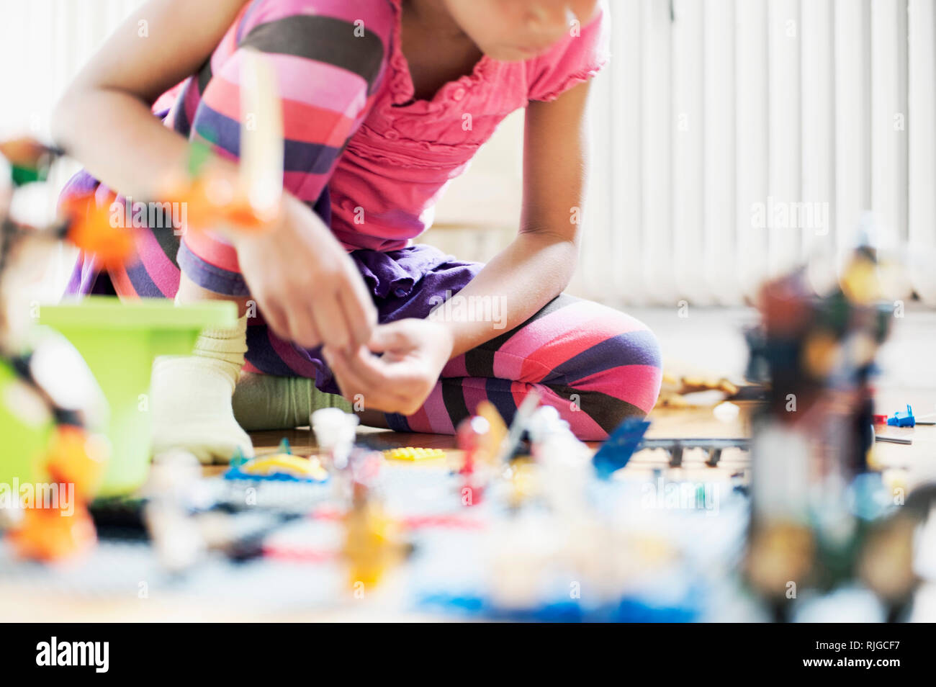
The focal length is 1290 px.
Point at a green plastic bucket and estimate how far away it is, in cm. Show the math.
Pixel: (131, 363)
Edge pixels: (112, 494), (140, 299)
Apparent size = √((140 - 112)² + (494 - 299)²) = 197 px
Actual size ≈ 12.2 cm
Distance = focal length × actual size / apparent size = 1290 × 12.2 / 197 = 79.9 cm
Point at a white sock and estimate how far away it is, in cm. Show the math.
Pixel: (201, 397)
Edge pixels: (190, 451), (216, 330)
Apparent size = √((216 - 190)² + (451 - 330)²) = 124 px
Actual size ≈ 9.8 cm
Distance = focal length × actual size / apparent size = 1290 × 9.8 / 124 = 102.0 cm
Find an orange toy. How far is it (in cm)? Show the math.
Pixel: (68, 501)
Edge pixels: (41, 559), (86, 433)
Apparent size = √((86 - 41)² + (559 - 433)²) = 134 px
Actual size ≈ 7.1 cm
Distance = focal length × actual size / apparent size = 1290 × 7.1 / 134 = 68.4 cm
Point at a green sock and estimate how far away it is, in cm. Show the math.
Pixel: (280, 402)
Edge pixels: (233, 402), (350, 402)
Apparent size = 350 - 233 = 117 px
Actual size ≈ 11.6 cm
Distance = focal length × actual size / apparent size = 1290 × 11.6 / 117 = 127.9 cm
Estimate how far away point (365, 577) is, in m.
0.67
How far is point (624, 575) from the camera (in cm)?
64.2
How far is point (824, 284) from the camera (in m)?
0.64
